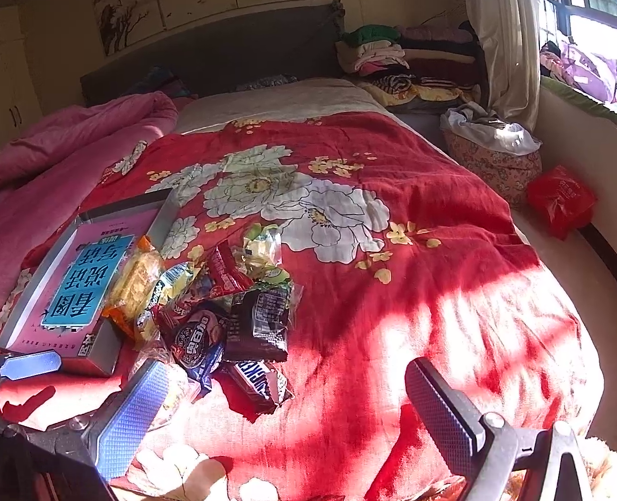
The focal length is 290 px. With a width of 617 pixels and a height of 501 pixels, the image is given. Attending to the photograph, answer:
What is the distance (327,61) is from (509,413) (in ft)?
7.145

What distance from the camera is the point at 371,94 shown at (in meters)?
1.415

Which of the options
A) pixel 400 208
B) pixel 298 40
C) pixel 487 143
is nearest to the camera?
pixel 400 208

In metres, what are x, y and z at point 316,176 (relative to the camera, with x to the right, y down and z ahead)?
(0.013, -0.108, 0.406)

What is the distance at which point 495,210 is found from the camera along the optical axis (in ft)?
0.991

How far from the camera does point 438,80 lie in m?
1.342

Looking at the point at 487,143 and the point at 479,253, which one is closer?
the point at 479,253

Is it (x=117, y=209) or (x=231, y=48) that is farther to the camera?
(x=231, y=48)

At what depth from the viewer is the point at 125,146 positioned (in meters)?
0.689

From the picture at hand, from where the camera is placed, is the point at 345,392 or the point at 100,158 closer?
the point at 345,392

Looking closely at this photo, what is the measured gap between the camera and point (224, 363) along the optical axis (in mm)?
196

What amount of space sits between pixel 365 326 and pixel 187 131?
0.953 metres

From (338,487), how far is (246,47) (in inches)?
89.55

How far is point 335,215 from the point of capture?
1.060 ft

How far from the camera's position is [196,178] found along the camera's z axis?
47.2cm

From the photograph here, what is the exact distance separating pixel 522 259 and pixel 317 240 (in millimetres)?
236

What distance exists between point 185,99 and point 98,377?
2.044 meters

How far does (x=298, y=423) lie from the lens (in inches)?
6.31

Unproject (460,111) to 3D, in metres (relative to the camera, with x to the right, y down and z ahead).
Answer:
(0.836, -0.776, 1.266)

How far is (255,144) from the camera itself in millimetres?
601

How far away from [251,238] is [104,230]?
304mm

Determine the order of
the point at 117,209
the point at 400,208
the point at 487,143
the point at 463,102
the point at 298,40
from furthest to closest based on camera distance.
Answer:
the point at 298,40 → the point at 463,102 → the point at 487,143 → the point at 117,209 → the point at 400,208

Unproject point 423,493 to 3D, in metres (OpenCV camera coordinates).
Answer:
(0.082, 0.159, 0.127)
